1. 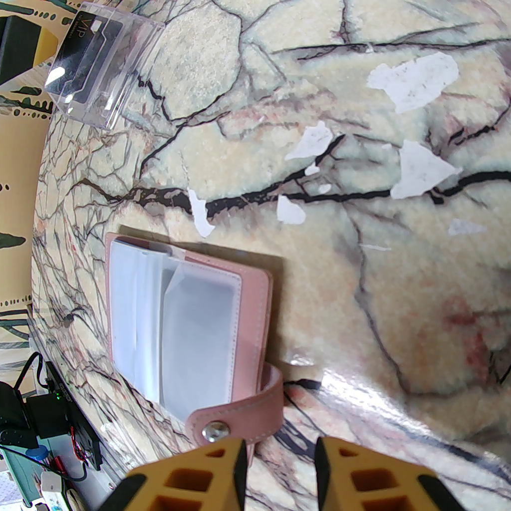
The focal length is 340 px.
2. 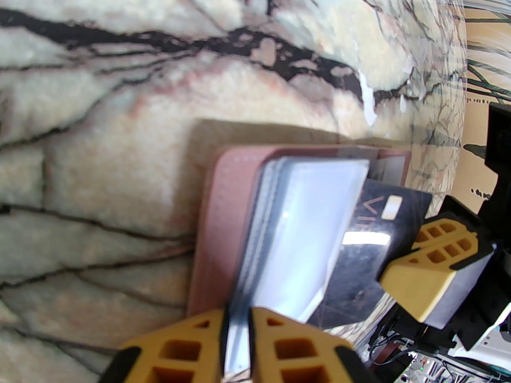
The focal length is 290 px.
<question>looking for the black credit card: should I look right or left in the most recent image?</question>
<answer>Right</answer>
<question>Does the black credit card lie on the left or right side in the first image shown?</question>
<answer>Left</answer>
